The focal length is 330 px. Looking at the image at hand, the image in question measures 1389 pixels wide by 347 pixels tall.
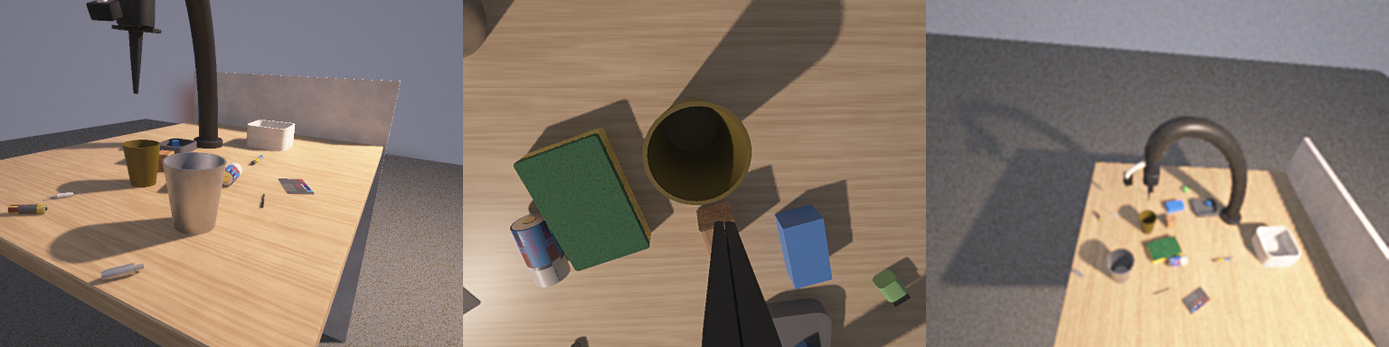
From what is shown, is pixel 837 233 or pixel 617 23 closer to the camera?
pixel 617 23

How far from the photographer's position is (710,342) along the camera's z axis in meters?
0.07

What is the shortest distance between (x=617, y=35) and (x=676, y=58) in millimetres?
48

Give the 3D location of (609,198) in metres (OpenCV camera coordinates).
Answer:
(-0.072, 0.021, 0.282)

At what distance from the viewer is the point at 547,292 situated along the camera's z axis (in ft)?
1.13

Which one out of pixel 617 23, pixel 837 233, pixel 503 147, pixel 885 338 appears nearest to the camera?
pixel 617 23

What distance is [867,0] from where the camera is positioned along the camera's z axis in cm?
26.0

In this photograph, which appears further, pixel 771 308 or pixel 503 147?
pixel 771 308

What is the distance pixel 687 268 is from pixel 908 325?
275 mm

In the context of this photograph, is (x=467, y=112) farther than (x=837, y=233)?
No

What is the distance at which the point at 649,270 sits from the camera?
343mm

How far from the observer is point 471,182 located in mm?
297

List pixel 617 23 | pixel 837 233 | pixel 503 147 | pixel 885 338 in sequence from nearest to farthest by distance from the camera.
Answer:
pixel 617 23 → pixel 503 147 → pixel 837 233 → pixel 885 338

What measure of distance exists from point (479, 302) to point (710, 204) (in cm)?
25.9

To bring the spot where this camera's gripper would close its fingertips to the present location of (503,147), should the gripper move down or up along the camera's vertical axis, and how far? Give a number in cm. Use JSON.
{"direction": "up", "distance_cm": 4.2}

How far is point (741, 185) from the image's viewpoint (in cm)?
31.3

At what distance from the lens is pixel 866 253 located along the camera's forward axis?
350 mm

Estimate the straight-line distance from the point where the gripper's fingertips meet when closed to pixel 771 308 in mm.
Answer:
275

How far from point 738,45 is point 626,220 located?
0.17 meters

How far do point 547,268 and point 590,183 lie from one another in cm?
9.1

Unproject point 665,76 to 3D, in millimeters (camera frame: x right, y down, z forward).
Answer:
(-24, -79, 272)

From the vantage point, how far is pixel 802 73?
278 mm

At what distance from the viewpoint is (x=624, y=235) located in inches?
11.68

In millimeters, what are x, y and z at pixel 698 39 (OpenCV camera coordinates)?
(3, -106, 263)

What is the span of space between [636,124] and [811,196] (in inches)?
7.04

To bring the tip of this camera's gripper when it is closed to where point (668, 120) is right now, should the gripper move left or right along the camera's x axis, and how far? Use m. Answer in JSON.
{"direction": "left", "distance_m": 0.033}

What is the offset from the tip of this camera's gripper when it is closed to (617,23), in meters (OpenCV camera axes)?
(-0.071, -0.135, 0.129)
